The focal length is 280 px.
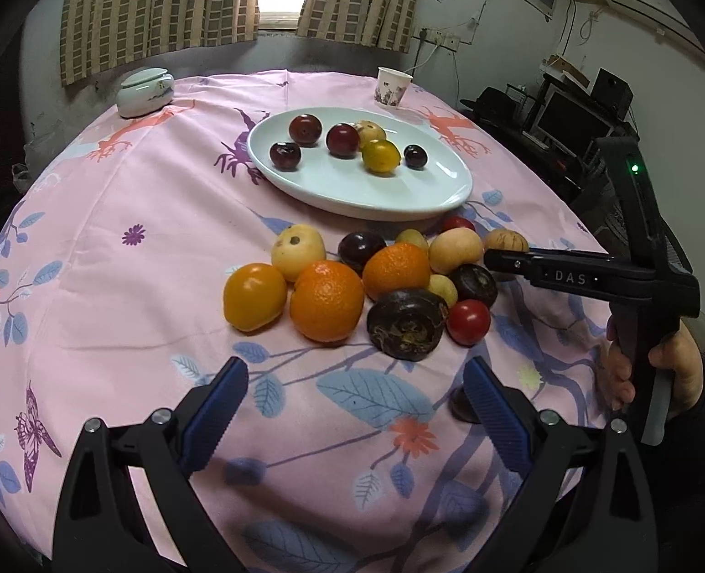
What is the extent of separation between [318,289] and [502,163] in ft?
1.42

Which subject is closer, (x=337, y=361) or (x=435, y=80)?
(x=337, y=361)

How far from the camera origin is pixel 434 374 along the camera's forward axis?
165mm

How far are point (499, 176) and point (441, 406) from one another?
36.9 centimetres

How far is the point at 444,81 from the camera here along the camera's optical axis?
1065 mm

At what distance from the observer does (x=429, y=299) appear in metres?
0.16

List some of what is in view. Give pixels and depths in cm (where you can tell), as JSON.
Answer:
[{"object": "small dark fruit", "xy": [462, 403]}, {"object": "pink patterned cloth", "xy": [127, 264], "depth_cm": 17.0}, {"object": "small lidded white jar", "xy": [144, 91]}, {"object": "tan purple-streaked melon", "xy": [506, 241], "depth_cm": 21.0}, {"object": "paper cup", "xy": [391, 87], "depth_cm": 44.7}, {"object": "white oval plate", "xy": [346, 190], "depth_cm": 26.3}]

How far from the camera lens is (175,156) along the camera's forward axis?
26.8cm

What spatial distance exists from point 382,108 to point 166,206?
448mm

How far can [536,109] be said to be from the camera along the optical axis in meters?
1.10

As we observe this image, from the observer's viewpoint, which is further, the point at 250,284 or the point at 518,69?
the point at 518,69

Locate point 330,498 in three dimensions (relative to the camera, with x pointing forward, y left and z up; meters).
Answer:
(0.098, 0.010, -0.094)

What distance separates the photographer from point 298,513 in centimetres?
9.2

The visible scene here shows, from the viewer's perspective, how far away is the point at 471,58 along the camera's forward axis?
96.8cm

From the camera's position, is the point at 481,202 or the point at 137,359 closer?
the point at 137,359

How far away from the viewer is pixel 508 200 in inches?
12.60

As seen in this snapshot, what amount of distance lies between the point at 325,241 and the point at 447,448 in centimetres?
17.2

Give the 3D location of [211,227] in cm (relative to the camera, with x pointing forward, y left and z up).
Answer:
(21.0, 11.8, 4.8)
